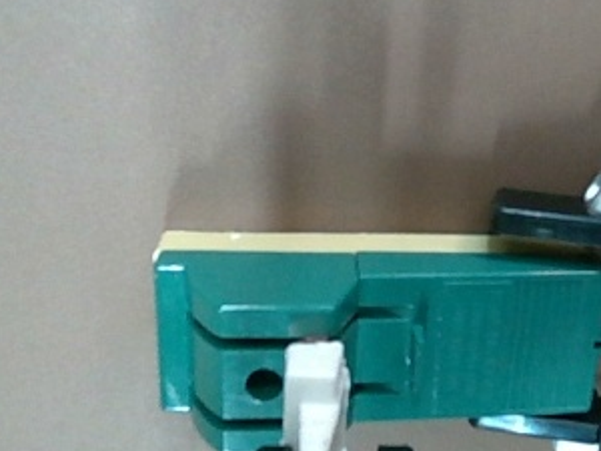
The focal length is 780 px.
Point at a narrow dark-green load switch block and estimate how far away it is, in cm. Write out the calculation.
Location: (455, 325)
Opposite edges: (382, 420), (385, 235)
Size in the image = sqrt((385 - 382)**2 + (420 - 235)**2) = 185 px
Actual size ~ 4.9 cm
Distance = focal length * actual size / size in the image = 780 * 4.9 / 185 = 20.7 cm
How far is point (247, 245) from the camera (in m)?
0.210
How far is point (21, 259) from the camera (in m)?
0.216
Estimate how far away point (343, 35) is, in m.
0.204
